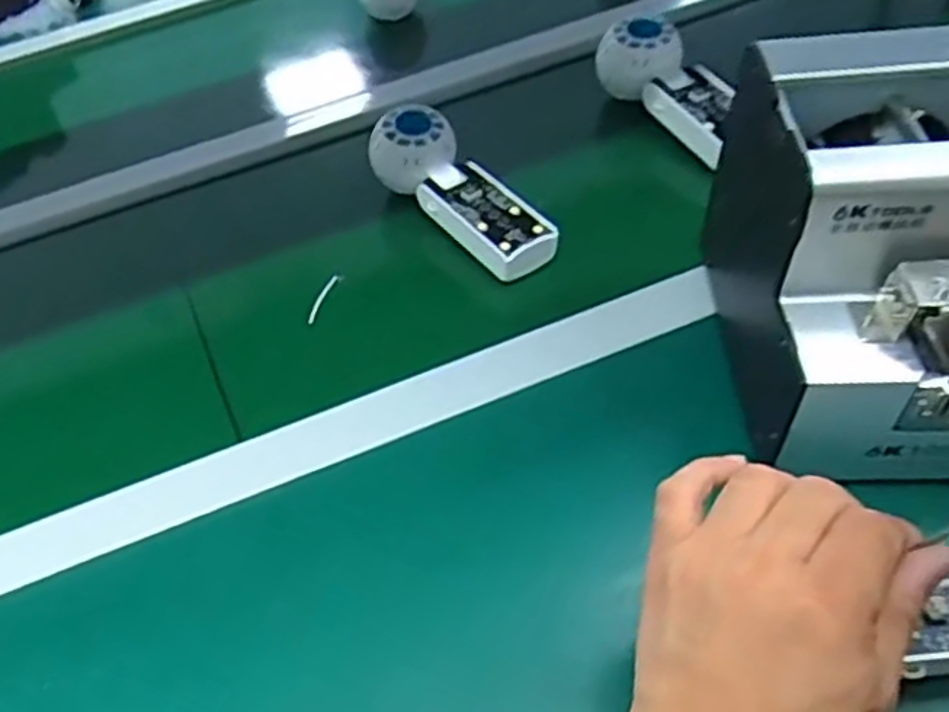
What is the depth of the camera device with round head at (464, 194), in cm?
60.8
